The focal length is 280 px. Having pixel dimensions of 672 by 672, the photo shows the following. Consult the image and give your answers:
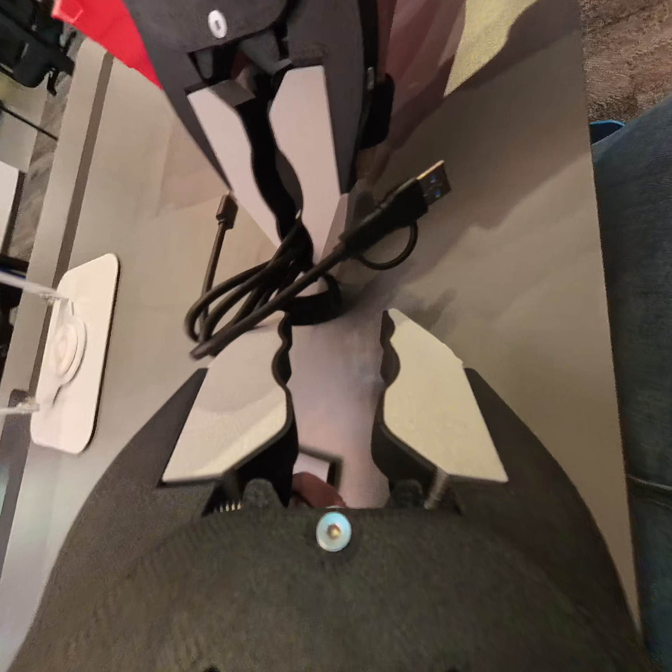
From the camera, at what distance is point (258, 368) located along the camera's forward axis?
9.1 cm

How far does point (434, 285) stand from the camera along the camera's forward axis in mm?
148

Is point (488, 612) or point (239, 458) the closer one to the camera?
point (488, 612)

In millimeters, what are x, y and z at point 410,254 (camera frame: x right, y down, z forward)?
(39, -43, 148)

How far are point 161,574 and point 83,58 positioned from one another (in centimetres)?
89.3

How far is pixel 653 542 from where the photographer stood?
133 millimetres

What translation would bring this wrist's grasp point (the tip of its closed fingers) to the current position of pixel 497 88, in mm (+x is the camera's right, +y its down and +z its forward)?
(85, -120, 6)

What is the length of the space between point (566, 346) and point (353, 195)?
14.3cm

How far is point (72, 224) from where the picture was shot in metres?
0.426

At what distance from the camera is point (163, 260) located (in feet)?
0.930

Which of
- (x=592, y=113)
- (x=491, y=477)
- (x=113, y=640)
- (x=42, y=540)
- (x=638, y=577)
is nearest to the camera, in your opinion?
(x=113, y=640)

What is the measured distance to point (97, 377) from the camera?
302 millimetres

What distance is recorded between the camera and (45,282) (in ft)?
1.444

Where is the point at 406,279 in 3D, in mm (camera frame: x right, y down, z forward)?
(39, -31, 156)

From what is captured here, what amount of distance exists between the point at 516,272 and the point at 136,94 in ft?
1.755

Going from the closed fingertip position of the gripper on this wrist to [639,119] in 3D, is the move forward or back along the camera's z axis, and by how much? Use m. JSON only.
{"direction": "forward", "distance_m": 0.035}

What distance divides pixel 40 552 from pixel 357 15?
51.5 centimetres

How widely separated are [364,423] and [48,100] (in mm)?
5741

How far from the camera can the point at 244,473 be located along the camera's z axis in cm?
6.4

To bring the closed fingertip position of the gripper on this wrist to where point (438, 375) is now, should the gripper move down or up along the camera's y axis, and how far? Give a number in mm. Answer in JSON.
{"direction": "down", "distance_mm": 23}

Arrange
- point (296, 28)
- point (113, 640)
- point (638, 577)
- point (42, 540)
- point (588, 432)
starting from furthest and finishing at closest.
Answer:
point (42, 540), point (638, 577), point (588, 432), point (296, 28), point (113, 640)

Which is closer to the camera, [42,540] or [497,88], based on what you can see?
[497,88]

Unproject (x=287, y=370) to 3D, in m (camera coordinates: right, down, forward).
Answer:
(-0.019, 0.013, 0.107)

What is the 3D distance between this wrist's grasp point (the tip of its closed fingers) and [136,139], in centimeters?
41.7

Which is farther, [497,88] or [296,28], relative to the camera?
[497,88]

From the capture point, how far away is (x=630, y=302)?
15.0cm

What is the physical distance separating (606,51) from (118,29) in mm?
1134
